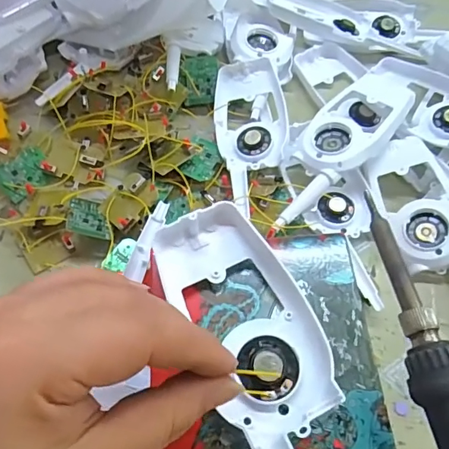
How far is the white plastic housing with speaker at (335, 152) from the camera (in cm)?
37.0
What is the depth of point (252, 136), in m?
0.365
